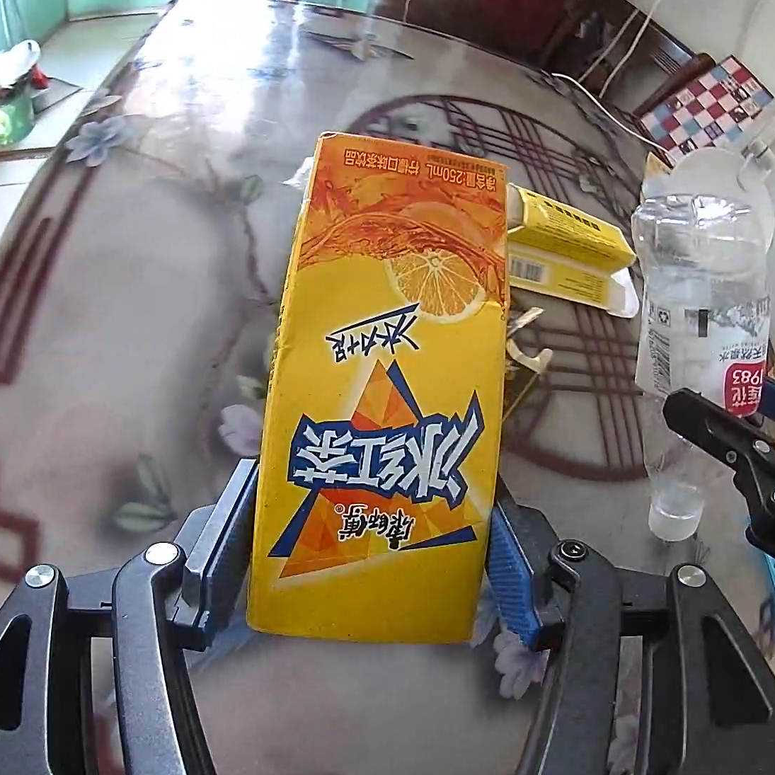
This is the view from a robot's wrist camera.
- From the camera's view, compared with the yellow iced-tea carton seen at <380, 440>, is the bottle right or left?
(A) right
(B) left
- (A)
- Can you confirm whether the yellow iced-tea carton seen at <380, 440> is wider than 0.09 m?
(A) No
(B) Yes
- (A)
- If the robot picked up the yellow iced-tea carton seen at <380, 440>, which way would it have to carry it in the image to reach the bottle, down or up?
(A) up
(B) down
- (A)
